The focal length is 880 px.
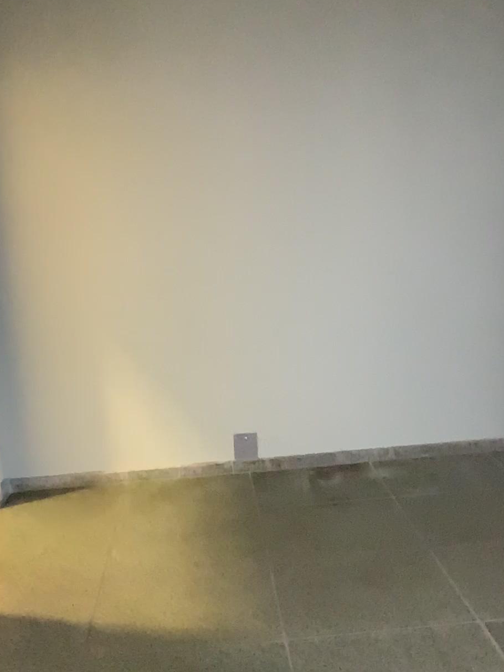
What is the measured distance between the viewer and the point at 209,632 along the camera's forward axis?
3053mm

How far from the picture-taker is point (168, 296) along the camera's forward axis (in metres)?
4.79

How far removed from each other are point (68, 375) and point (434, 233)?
2.14 metres

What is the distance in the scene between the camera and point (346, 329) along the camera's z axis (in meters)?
4.87

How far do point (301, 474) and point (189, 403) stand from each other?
734mm

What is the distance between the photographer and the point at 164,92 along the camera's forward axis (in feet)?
15.2

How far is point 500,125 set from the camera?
15.7ft

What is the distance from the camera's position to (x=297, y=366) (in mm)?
4888

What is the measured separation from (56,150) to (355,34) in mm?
1657

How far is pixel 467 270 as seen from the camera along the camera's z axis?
4.87m

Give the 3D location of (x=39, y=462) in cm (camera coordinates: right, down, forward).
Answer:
(-117, 70, 487)

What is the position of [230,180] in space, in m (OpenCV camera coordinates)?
(-0.11, -0.82, 4.72)

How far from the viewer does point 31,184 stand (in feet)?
15.3

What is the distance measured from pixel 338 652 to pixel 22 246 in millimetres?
2811

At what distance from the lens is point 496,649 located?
2773 mm

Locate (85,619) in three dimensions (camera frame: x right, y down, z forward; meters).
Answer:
(-0.61, 1.04, 3.20)

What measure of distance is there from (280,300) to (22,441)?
5.27 feet

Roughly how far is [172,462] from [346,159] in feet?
6.28
